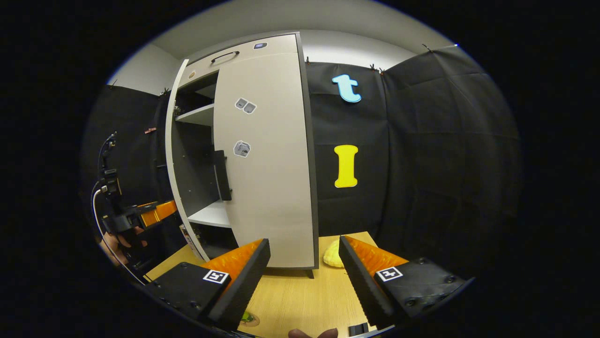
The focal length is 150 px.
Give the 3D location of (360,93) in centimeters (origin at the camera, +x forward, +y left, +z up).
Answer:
(95.0, -46.5, 69.6)

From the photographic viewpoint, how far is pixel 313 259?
0.437 meters

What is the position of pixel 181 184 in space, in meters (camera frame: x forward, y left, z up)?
(0.470, 0.483, -0.054)

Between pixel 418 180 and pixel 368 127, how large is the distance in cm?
54.9

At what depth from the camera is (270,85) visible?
347 millimetres

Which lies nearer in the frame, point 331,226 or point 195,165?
point 195,165

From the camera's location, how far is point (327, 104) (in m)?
0.946

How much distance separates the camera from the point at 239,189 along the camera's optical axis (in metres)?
0.399

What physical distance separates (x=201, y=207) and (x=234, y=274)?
0.674 metres

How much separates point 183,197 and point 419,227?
1282 millimetres

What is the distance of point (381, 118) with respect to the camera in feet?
3.185

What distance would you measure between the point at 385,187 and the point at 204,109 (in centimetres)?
122.9

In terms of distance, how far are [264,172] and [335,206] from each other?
0.785 m

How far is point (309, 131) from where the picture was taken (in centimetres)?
36.2

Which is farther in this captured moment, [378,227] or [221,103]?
[378,227]

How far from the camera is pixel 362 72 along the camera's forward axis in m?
0.940

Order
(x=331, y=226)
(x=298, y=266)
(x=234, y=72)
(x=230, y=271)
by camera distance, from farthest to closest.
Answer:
(x=331, y=226), (x=298, y=266), (x=234, y=72), (x=230, y=271)

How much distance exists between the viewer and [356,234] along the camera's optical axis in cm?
82.2

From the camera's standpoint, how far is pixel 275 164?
0.381m

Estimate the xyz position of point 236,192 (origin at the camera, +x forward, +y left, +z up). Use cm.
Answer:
(40.1, 18.6, -6.4)

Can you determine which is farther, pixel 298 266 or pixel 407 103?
pixel 407 103

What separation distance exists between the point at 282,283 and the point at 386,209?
96.1 centimetres

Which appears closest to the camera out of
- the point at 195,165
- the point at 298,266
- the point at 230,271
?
the point at 230,271
